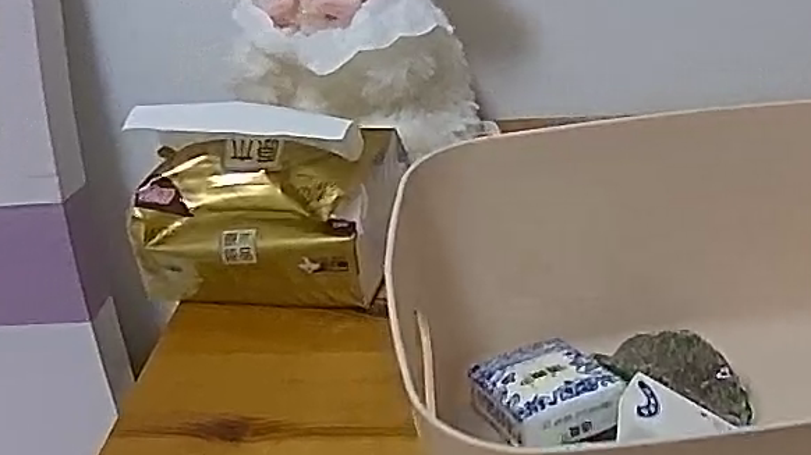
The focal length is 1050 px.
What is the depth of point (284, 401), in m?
0.487
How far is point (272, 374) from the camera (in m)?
0.505
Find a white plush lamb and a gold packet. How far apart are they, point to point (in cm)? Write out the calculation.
White plush lamb: pixel (344, 29), depth ~ 58.4 cm
Gold packet: pixel (236, 219), depth ~ 54.2 cm
Gap in the image plane ~ 12.2 cm
Depth gap = 58.4 - 54.2 = 4.2 cm
Straight-line distance = sqrt(gap in the image plane**2 + depth gap**2) = sqrt(12.2**2 + 4.2**2) = 12.9 cm
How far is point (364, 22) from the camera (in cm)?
57.9
